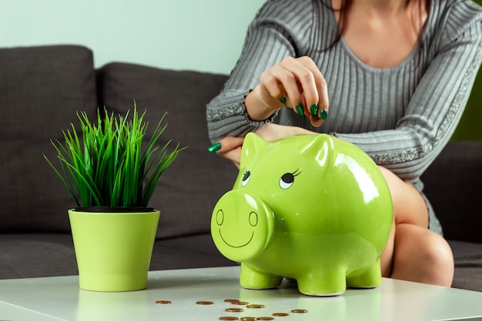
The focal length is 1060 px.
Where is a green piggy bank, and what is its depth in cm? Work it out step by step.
Position in the image: (305, 215)
Edges: (215, 205), (389, 225)
Span in the image = √((389 − 215)² + (225 − 205)²) = 175 px
True span ≈ 25.2 cm
Distance from the camera = focal length × true span ÷ span in the image = 1060 × 25.2 ÷ 175 = 152.6 cm
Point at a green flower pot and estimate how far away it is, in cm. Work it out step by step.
Position in the image: (113, 249)
Edges: (78, 269), (158, 221)
Span in the image = √((158 − 78)² + (269 − 221)²) = 93 px
True span ≈ 13.5 cm
Distance from the camera = focal length × true span ÷ span in the image = 1060 × 13.5 ÷ 93 = 153.9 cm
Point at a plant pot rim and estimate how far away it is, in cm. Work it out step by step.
Position in the image: (114, 209)
Edges: (73, 208), (155, 209)
Span in the image = √((155 − 73)² + (209 − 208)²) = 82 px
True span ≈ 11.8 cm
Distance from the camera = focal length × true span ÷ span in the image = 1060 × 11.8 ÷ 82 = 152.5 cm
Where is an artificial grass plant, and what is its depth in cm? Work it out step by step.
Position in the image: (112, 161)
Edges: (50, 165), (182, 148)
Span in the image = √((182 − 50)² + (165 − 148)²) = 133 px
True span ≈ 19.9 cm
Distance from the camera = focal length × true span ÷ span in the image = 1060 × 19.9 ÷ 133 = 158.6 cm
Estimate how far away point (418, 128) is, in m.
2.334
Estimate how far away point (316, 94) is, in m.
1.622
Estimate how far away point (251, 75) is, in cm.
236.7
